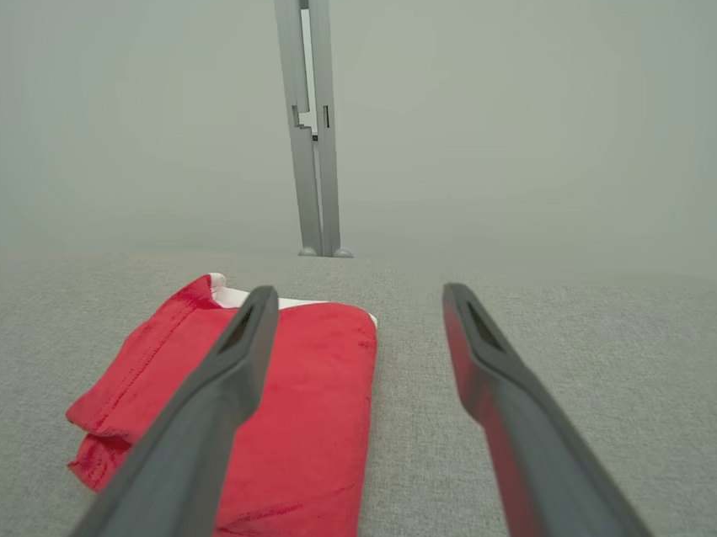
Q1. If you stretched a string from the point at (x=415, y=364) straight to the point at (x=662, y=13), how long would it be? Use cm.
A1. 61.8

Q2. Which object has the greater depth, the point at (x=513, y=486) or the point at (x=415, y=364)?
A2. point at (x=415, y=364)

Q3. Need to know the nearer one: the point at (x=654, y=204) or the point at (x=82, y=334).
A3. point at (x=82, y=334)

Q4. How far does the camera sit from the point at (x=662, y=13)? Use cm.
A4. 56.2

